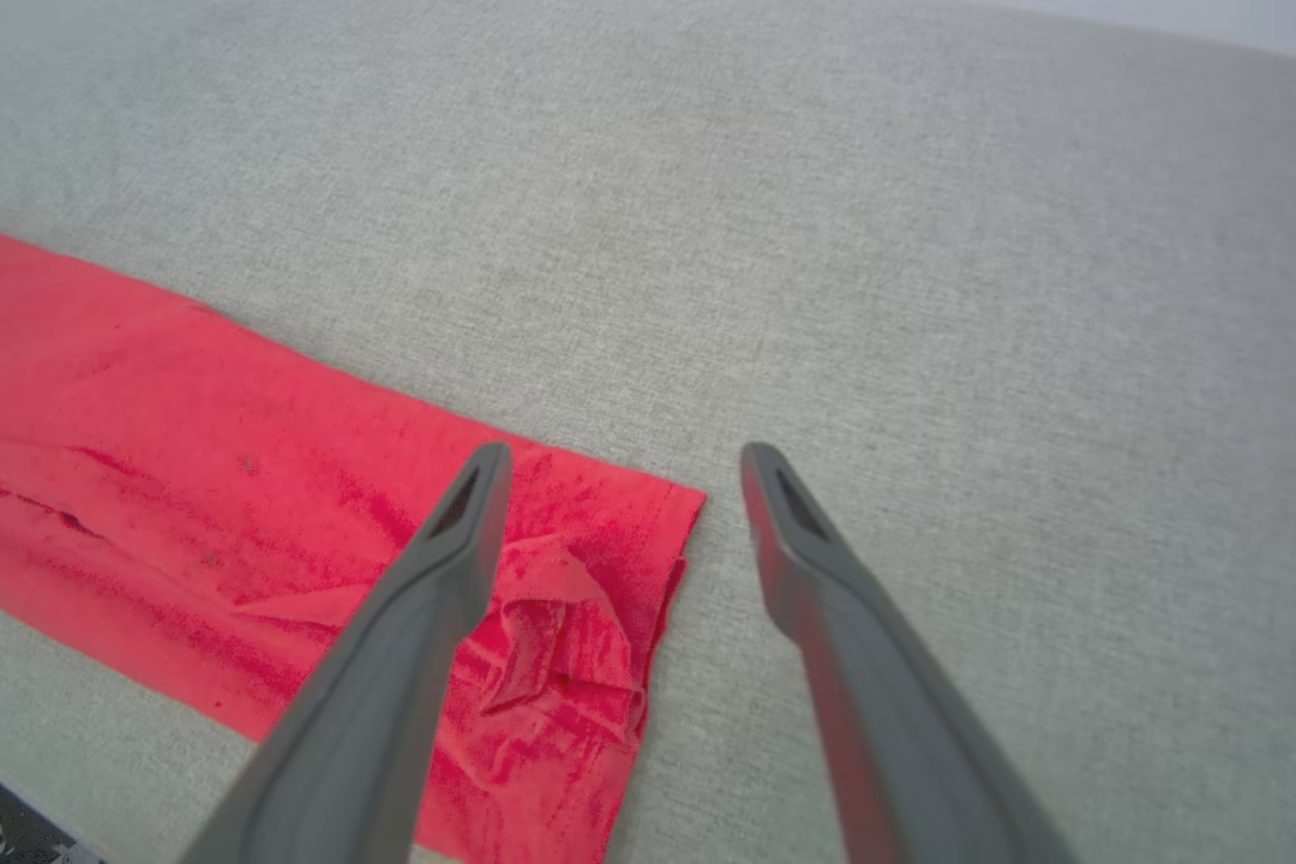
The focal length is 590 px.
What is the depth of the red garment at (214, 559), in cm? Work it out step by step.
Physical size ~ 12.9 cm
Endpoints: (165, 692), (293, 351)
Size in the image = sqrt((293 - 165)**2 + (692 - 351)**2) = 364 px
Depth = focal length * physical size / size in the image = 590 * 12.9 / 364 = 20.9 cm
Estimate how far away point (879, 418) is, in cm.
20.4
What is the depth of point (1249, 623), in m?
0.169
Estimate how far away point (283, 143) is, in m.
0.294
